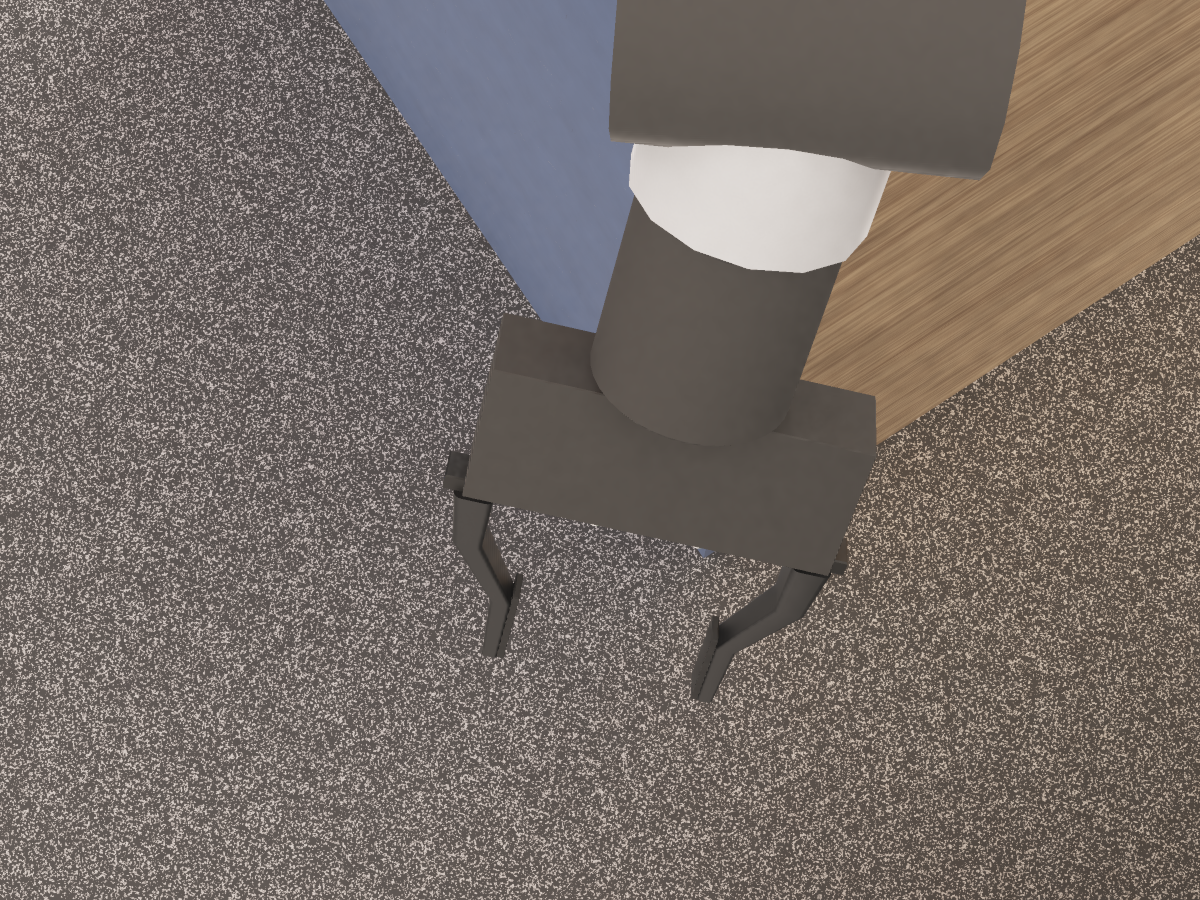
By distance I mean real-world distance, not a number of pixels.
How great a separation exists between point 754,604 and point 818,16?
10.10 inches

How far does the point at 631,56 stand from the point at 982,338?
4.312 feet

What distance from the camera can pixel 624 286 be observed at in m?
0.656

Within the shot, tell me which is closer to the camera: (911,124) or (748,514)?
(911,124)

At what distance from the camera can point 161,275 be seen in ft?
6.795

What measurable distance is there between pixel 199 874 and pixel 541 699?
13.14 inches

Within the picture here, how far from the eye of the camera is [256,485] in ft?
6.643

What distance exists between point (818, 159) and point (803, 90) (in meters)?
0.032

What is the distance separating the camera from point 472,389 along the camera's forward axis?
2.044 metres

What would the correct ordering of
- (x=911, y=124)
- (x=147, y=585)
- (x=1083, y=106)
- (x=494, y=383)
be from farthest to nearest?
(x=147, y=585) → (x=1083, y=106) → (x=494, y=383) → (x=911, y=124)

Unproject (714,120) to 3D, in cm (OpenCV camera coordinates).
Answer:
(3.0, -8.6, 58.5)

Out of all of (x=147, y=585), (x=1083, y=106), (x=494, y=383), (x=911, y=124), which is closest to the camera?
(x=911, y=124)

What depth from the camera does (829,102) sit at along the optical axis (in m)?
0.572

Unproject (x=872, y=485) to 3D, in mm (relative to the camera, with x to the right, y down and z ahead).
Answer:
(247, 32, 2021)

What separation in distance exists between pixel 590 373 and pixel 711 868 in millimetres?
1318

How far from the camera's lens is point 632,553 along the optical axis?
2.008 m

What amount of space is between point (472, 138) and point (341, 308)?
0.311 m

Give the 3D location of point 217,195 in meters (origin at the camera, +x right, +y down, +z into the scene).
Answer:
(-0.358, -0.238, 2.089)

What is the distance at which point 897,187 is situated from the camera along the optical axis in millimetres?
1204

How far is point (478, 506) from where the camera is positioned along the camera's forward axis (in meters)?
0.724

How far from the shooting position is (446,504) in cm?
202.0
